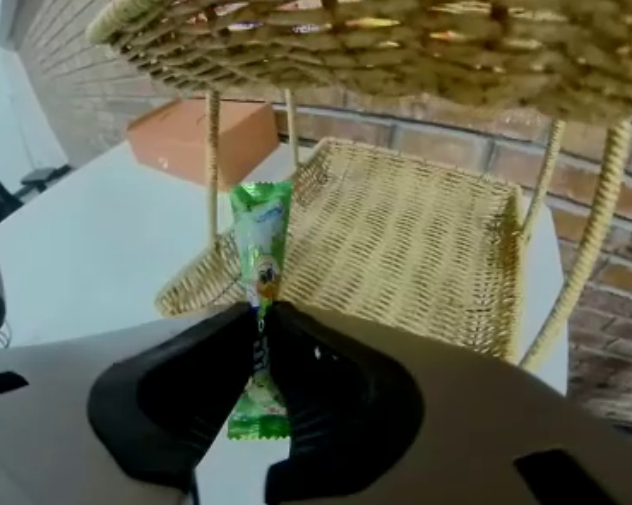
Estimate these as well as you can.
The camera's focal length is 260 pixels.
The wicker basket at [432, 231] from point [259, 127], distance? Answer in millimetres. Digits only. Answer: 267
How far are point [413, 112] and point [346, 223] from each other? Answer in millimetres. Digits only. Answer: 170
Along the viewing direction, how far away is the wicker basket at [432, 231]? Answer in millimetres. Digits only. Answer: 245
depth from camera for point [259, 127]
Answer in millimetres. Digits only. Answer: 338
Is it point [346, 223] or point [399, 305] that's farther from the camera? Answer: point [346, 223]
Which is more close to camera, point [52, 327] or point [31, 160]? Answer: point [52, 327]
